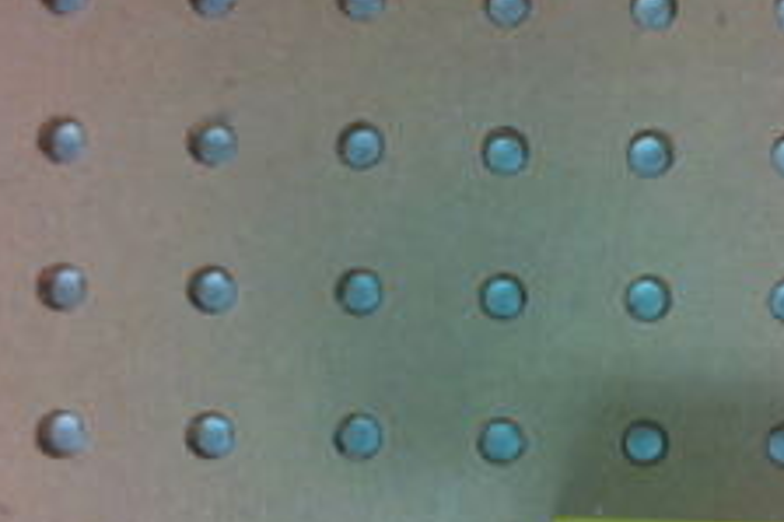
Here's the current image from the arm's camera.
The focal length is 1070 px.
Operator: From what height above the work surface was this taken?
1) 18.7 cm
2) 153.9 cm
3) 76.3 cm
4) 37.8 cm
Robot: 1
